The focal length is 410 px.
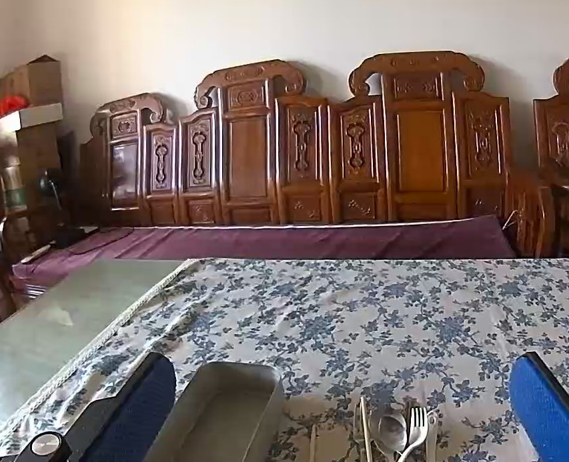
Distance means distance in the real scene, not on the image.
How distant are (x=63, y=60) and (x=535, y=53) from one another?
2430 mm

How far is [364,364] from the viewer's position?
1.923ft

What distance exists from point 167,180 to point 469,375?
1.660 metres

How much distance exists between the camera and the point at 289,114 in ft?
5.369

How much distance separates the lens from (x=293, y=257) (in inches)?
51.63

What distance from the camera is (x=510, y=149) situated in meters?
1.334

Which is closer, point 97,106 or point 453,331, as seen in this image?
point 453,331

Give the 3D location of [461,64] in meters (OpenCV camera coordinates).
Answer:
(0.643, -0.636, 1.349)

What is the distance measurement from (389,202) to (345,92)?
0.485 meters

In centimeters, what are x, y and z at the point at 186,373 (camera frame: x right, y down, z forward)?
(-16.3, 22.6, 62.5)

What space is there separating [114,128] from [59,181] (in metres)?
0.397

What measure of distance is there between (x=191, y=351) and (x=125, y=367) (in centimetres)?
12.4

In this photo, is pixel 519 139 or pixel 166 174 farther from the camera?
pixel 166 174

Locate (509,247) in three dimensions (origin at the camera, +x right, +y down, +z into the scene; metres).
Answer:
(0.691, 0.047, 1.131)

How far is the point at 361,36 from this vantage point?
4.900ft

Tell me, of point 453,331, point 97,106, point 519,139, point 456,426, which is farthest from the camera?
point 97,106

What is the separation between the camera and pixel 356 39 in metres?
1.503

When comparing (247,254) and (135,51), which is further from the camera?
(135,51)

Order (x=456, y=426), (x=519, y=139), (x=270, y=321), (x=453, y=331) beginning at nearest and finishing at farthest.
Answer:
(x=456, y=426) < (x=453, y=331) < (x=270, y=321) < (x=519, y=139)

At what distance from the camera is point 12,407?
0.553m

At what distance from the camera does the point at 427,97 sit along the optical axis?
1430 millimetres

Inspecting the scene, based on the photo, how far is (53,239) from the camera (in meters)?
1.869

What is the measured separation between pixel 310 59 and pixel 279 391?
1.431 metres
